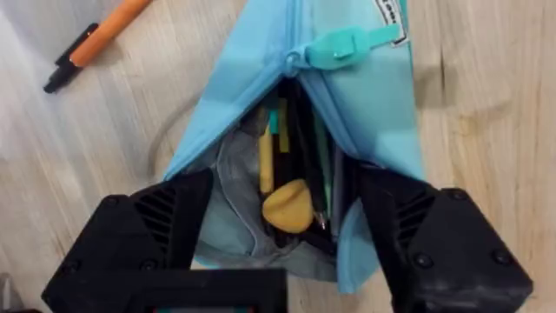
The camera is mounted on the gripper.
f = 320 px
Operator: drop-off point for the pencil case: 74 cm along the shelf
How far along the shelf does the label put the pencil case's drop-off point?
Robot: The label puts the drop-off point at 74 cm along the shelf.
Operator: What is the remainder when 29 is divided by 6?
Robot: The remainder is 5.
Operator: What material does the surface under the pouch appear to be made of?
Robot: The surface appears to be made of light-coloured wood.
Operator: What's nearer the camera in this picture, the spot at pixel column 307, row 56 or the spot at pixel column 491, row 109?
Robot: The spot at pixel column 307, row 56.
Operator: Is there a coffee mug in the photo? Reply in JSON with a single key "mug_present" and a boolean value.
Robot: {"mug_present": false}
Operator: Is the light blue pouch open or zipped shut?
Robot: The light blue pouch is open.
